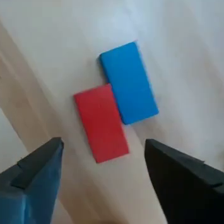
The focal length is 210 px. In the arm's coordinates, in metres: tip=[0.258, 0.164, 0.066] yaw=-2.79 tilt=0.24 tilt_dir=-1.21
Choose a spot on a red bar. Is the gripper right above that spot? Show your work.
Red bar: pixel (100, 123)
Where the gripper would land: (98, 126)
Gap right in the image ≈ 0.002 m
Gap up in the image ≈ 0.002 m
Image right, in the arm's axes = (cos(yaw), sin(yaw)) = (cos(-2.79), sin(-2.79)) = (-0.939, -0.344)
Image up, in the arm's axes = (-sin(yaw), cos(yaw)) = (0.344, -0.939)
Move = gap right × image right + gap up × image up = 0.002 × (-0.939, -0.344) + 0.002 × (0.344, -0.939) = (-0.001, -0.003) m
Target = tip + move = (0.258, 0.164) + (-0.001, -0.003) = (0.257, 0.161) m
Distance to move = √((-0.001)² + (-0.003)²) = 0.003 m
Lined up (within 0.02 m)? 0.003 < 0.02, so yes
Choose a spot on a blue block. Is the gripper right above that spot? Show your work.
Blue block: pixel (129, 82)
Where the gripper would land: (98, 126)
Gap right in the image ≈ 0.024 m
Gap up in the image ≈ 0.036 m
Image right, in the arm's axes = (cos(yaw), sin(yaw)) = (cos(-2.79), sin(-2.79)) = (-0.939, -0.344)
Image up, in the arm's axes = (-sin(yaw), cos(yaw)) = (0.344, -0.939)
Move = gap right × image right + gap up × image up = 0.024 × (-0.939, -0.344) + 0.036 × (0.344, -0.939) = (-0.010, -0.042) m
Target = tip + move = (0.258, 0.164) + (-0.010, -0.042) = (0.248, 0.122) m
Distance to move = √((-0.010)² + (-0.042)²) = 0.043 m
Lined up (within 0.02 m)? 0.043 ≥ 0.02, so no
